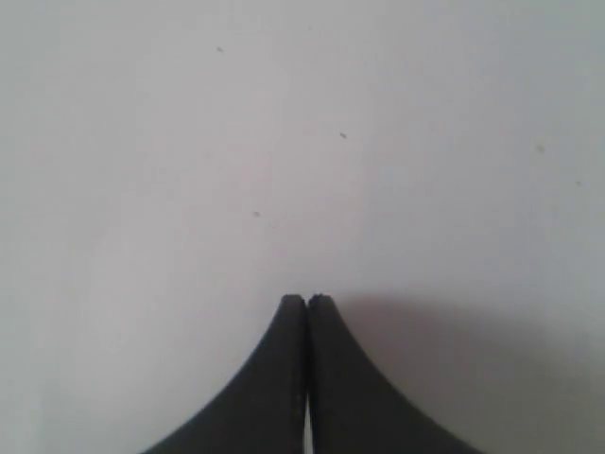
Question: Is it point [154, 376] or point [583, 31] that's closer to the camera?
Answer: point [154, 376]

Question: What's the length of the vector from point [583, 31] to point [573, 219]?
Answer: 7 cm

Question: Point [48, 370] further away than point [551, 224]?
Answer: no

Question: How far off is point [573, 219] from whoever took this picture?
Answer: 15 cm

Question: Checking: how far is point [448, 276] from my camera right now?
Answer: 14 cm

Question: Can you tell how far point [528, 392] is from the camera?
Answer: 14 cm

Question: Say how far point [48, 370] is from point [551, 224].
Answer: 15 cm

